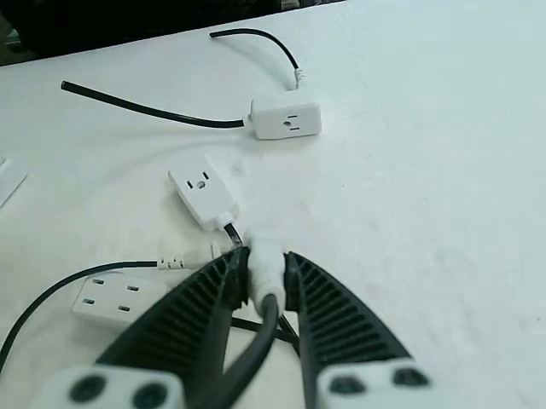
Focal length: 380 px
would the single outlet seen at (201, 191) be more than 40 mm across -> No
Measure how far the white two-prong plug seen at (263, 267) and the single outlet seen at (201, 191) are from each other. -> 134 mm
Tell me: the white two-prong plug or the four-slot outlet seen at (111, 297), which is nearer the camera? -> The white two-prong plug
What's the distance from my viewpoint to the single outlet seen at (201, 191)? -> 250 mm
